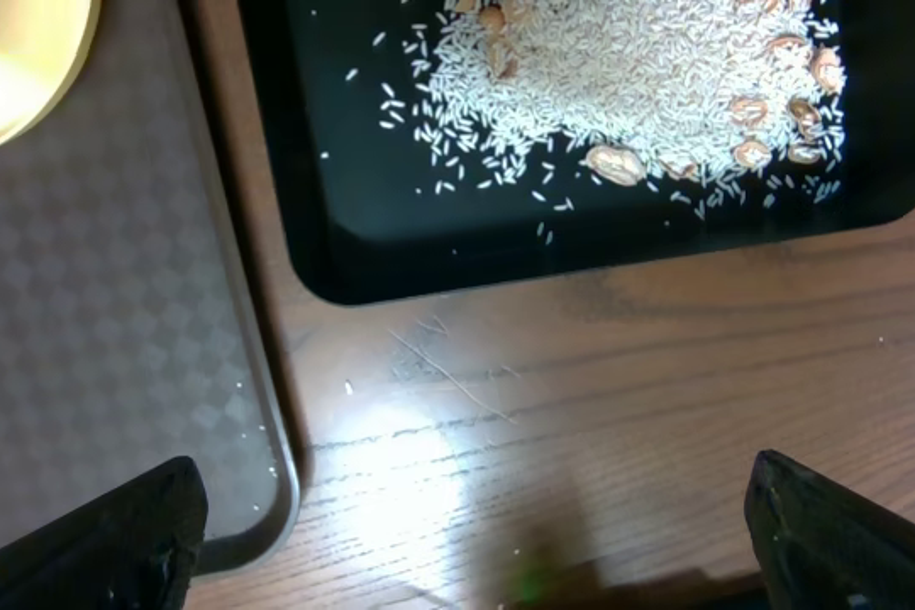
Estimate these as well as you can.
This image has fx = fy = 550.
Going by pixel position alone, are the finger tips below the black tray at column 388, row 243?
yes
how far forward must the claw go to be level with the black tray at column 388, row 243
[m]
approx. 0.182 m
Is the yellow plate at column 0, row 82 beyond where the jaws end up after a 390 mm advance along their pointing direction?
no
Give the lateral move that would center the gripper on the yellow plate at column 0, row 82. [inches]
8.3 in left
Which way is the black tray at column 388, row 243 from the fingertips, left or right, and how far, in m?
0.038 m left
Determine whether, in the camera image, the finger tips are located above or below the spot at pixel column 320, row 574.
above
